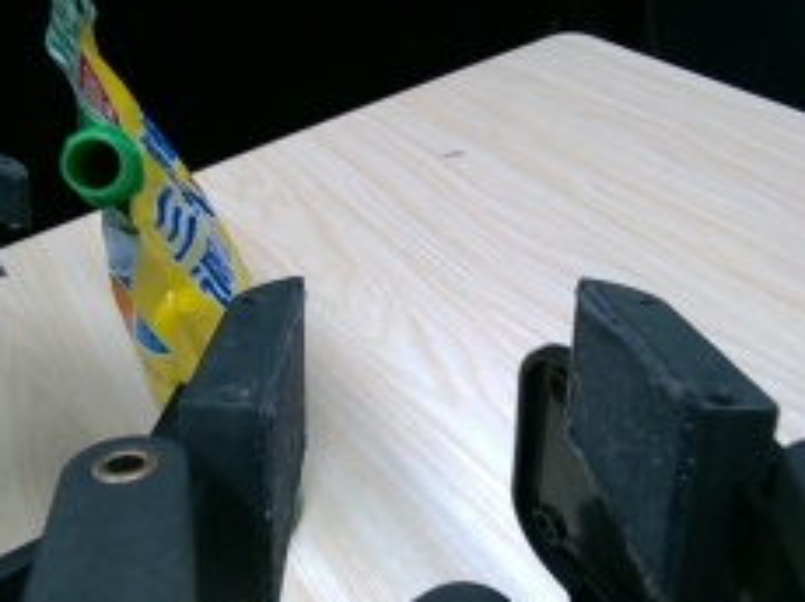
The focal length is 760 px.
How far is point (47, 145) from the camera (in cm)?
119.0
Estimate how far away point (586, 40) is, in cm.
66.7
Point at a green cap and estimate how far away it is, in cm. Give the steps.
Pixel: (103, 155)
Edge pixels: (74, 135), (133, 195)
Span in pixels = sqrt((133 - 74)^2 + (195 - 135)^2) = 84 px
Actual span ≈ 2.1 cm
Distance = focal length * actual span / span in pixels = 760 * 2.1 / 84 = 19.0 cm
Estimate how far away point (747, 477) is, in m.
0.072
